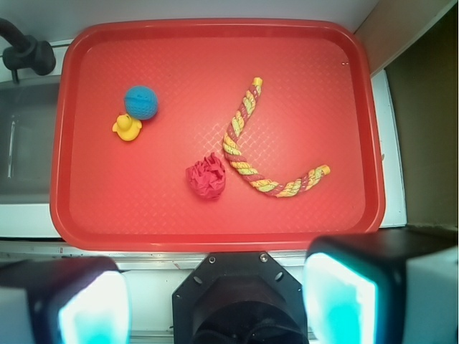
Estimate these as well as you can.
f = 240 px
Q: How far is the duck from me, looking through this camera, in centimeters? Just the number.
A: 27.7
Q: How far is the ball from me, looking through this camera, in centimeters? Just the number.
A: 26.5
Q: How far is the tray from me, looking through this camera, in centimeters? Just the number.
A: 27.8
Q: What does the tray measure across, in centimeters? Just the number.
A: 39.3
